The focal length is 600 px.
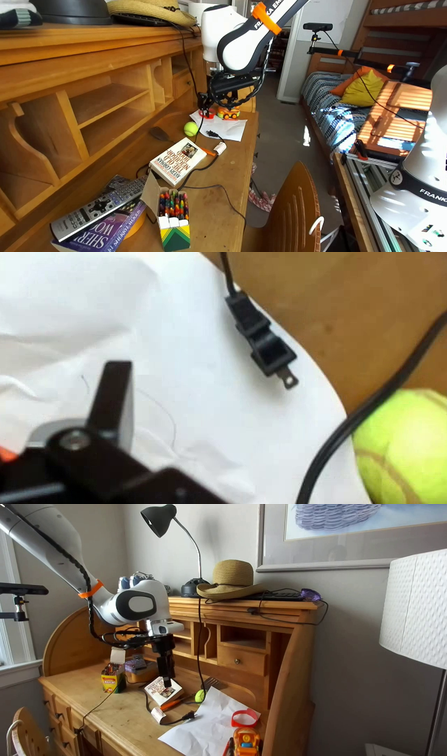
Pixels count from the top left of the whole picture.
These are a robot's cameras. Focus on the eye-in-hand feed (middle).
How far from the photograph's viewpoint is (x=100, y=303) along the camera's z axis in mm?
309

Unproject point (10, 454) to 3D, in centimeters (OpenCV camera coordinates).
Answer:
(-13.7, 4.9, 38.2)

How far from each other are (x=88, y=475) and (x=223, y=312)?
214mm

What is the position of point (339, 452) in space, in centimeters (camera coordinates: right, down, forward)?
(6.4, 4.1, 34.4)

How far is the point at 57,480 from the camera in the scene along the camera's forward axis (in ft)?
0.36

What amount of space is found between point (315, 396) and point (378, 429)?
3.9cm

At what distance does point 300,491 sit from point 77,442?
263mm

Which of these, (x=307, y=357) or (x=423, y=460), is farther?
(x=307, y=357)

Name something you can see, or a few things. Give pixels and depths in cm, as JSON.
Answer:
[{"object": "tennis ball", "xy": [414, 449], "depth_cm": 29.8}]

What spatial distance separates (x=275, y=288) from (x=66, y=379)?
13.3 cm

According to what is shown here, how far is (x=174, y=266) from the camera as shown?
0.30 metres

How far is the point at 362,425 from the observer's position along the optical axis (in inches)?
12.69

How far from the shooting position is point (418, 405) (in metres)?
0.31

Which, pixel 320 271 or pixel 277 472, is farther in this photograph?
pixel 277 472

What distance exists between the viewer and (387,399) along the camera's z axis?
1.059 ft

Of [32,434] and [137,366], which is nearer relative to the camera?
[137,366]

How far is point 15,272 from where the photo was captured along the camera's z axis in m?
0.30

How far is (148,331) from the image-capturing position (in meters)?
0.32
